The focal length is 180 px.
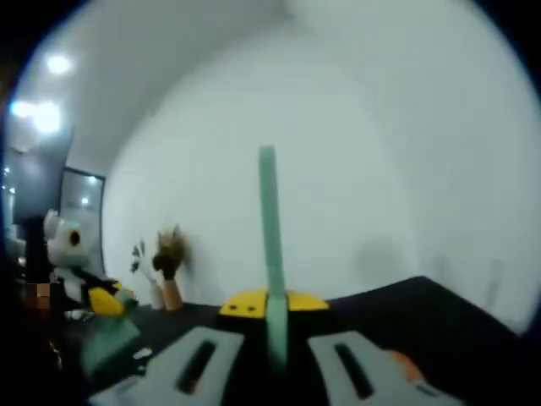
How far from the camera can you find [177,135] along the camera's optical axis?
0.91 m

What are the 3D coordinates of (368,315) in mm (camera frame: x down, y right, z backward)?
(243, 195, -293)

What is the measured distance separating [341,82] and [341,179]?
414 millimetres

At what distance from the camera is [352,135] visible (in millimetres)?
522

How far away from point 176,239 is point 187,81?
1.21 metres

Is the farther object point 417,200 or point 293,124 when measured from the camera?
point 293,124

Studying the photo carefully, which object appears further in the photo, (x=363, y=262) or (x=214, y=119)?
(x=214, y=119)

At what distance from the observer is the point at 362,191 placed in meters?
0.49

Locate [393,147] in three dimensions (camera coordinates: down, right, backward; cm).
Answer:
(-18.0, 36.9, -46.1)

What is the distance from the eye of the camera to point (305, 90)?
0.61 metres

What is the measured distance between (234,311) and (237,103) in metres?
0.87

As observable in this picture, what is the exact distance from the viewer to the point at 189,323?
0.42 metres

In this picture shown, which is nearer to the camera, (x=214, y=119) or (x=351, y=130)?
(x=351, y=130)

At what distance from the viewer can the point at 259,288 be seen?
578 mm

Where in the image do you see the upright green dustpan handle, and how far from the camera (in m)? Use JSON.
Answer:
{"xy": [270, 228], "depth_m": 0.086}

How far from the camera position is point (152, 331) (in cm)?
32.7

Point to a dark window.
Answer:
[34,186]

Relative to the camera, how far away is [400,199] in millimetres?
442

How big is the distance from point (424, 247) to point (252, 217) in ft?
1.93
